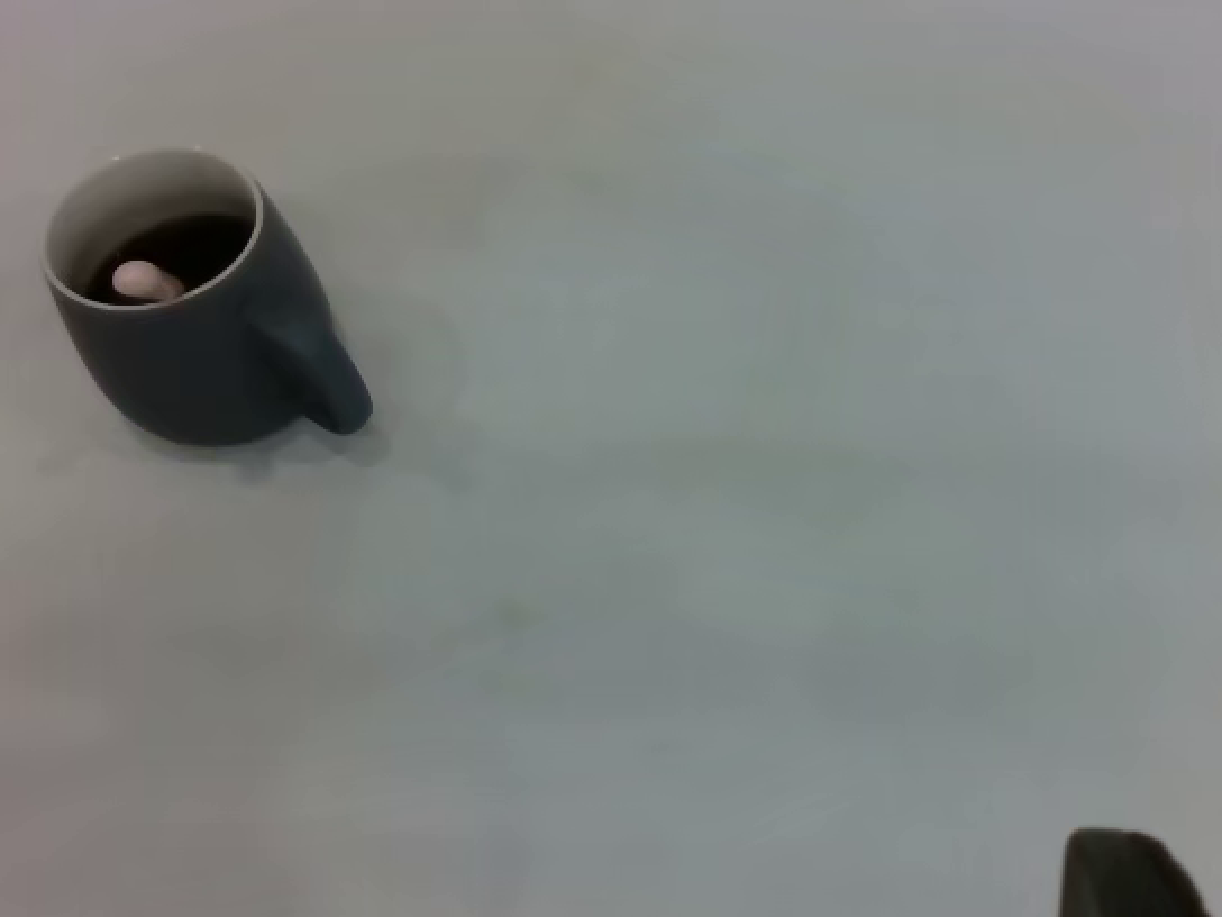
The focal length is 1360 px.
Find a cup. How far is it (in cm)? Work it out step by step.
Pixel: (192, 362)
Edges: (88, 370), (309, 260)
Span in the image = sqrt((309 - 88)**2 + (370 - 260)**2) = 247 px
Physical span ~ 9.3 cm
Depth = focal length * physical span / span in the image = 1360 * 9.3 / 247 = 51.2 cm
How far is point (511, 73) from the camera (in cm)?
68.0
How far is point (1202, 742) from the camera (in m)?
0.50
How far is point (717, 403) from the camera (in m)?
0.58
